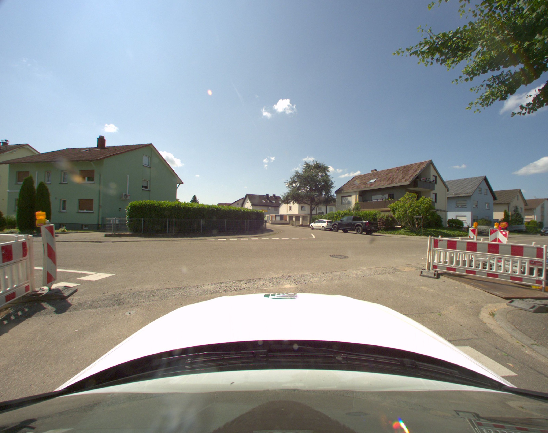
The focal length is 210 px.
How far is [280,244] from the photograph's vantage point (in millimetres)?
11126

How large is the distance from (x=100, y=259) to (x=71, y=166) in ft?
66.2

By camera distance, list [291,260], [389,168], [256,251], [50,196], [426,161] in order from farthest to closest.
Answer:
[389,168] > [426,161] > [50,196] > [256,251] > [291,260]

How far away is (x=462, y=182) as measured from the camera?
41398 millimetres

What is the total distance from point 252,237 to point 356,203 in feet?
69.3

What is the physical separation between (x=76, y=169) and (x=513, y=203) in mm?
78714

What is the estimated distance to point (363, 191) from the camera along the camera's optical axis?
35783 mm

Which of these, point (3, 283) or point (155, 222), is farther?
point (155, 222)

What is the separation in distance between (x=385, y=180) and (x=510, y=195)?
42081mm

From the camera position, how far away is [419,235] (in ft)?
72.9

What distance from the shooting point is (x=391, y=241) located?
47.6 ft

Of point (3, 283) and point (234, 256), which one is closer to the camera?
point (3, 283)

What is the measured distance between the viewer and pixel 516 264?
5.27 meters

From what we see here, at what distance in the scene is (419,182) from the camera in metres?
28.0

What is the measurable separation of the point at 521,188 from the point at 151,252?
248 ft

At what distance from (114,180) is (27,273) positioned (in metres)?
20.7

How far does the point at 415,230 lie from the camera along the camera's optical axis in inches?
938

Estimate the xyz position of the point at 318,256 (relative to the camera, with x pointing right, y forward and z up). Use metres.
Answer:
(1.55, 7.87, -1.58)

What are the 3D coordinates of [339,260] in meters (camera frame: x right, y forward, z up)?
(2.22, 7.36, -1.60)

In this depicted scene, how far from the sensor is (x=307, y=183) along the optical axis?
39973 mm

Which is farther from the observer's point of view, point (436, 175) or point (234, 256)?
point (436, 175)

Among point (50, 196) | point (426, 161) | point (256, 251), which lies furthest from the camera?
point (426, 161)

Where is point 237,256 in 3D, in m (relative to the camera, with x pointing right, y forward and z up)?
(-1.46, 7.48, -1.50)
